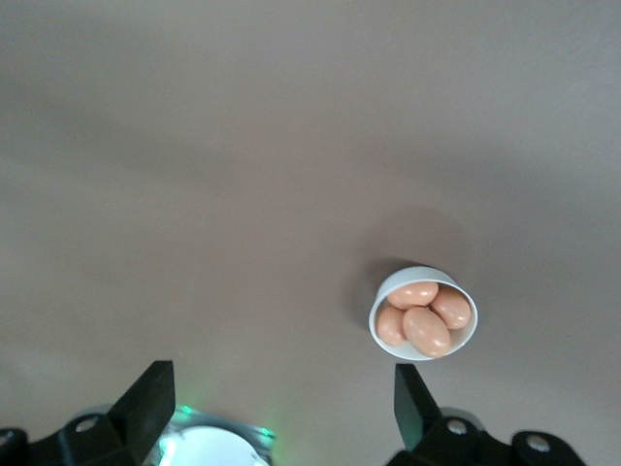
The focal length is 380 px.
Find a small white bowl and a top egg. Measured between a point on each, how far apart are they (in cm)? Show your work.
Small white bowl: pixel (408, 276), depth ≈ 41.8 cm
Top egg: pixel (419, 293), depth ≈ 41.0 cm
Difference across the image ≈ 2.1 cm
Depth difference = 41.8 − 41.0 = 0.8 cm
Total distance = √(difference across the image² + depth difference²) = √(2.1² + 0.8²) = 2.2 cm
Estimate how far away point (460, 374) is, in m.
0.517
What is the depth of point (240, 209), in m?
0.425
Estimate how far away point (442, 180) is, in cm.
38.9
